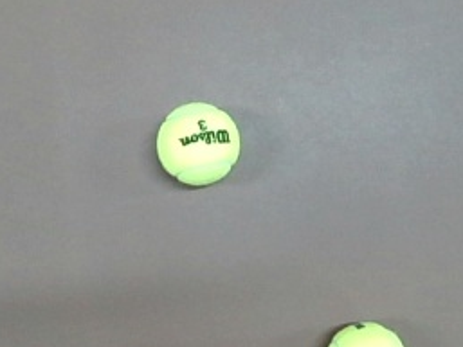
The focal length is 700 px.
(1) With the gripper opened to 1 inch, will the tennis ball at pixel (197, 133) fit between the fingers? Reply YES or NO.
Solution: NO
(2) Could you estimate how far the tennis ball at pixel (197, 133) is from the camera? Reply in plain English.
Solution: That's 22 inches.
